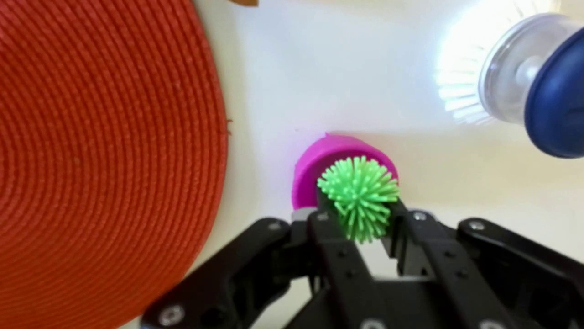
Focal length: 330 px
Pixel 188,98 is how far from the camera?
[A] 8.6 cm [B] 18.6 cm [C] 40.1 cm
[B] 18.6 cm
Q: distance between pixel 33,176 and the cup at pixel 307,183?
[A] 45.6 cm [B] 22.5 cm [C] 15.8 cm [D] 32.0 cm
[C] 15.8 cm
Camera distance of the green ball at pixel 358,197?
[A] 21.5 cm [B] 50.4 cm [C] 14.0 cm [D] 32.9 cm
[C] 14.0 cm
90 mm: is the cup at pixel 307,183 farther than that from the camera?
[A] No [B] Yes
[B] Yes
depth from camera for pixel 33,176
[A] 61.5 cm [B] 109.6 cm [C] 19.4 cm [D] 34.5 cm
[C] 19.4 cm
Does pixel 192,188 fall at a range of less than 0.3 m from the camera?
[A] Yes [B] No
[A] Yes
